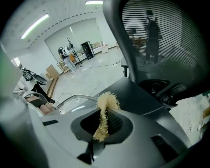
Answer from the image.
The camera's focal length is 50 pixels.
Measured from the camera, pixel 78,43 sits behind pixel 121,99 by 225 cm.
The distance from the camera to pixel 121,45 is 10 cm.
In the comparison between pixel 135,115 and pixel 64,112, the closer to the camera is pixel 135,115.
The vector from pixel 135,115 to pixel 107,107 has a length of 5 cm.
